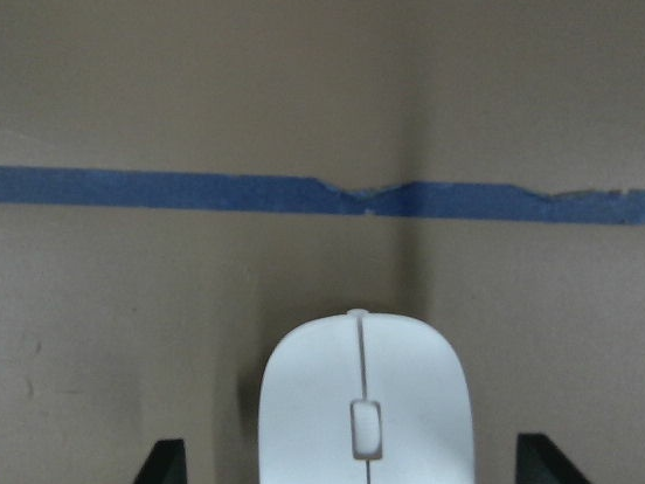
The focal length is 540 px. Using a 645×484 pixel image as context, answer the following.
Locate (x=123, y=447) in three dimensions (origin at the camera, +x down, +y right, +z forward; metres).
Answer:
(0.063, -0.061, 0.163)

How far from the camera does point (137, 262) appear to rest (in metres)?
0.152

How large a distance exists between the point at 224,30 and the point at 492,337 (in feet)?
0.370

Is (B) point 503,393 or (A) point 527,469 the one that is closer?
(A) point 527,469

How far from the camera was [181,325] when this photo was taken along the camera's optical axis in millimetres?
156

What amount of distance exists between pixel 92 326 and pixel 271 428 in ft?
0.197

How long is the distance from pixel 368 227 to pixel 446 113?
0.037 m

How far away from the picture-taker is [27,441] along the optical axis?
0.162 meters

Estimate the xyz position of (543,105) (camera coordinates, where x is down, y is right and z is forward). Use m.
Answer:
(-0.036, 0.059, 0.147)

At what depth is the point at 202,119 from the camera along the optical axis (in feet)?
0.476

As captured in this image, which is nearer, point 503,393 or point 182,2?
point 182,2

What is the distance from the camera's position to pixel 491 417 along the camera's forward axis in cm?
16.5

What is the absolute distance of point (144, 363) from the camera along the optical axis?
15.8 cm

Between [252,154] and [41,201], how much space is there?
0.060 m

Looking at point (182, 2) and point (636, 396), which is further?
point (636, 396)

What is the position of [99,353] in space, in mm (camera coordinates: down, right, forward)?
(33, -65, 157)

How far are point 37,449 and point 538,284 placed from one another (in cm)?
15.7

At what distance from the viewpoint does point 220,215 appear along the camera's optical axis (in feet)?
0.493

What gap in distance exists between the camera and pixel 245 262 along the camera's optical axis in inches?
6.02

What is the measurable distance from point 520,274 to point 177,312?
99 millimetres

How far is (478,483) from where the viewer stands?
169 millimetres
